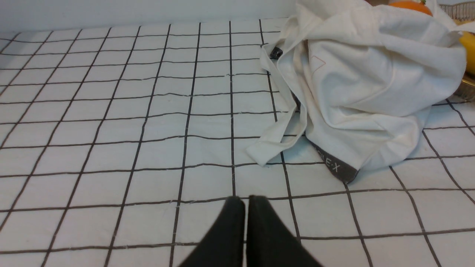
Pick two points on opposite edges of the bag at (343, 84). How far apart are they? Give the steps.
Physical size ≈ 18.3 cm
Edges: (270, 74), (444, 99)
Apparent size = sqrt((444 - 270)^2 + (99 - 74)^2) = 176 px
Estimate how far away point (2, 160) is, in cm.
32.5
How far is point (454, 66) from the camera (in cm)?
30.3
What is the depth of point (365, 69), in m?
0.299
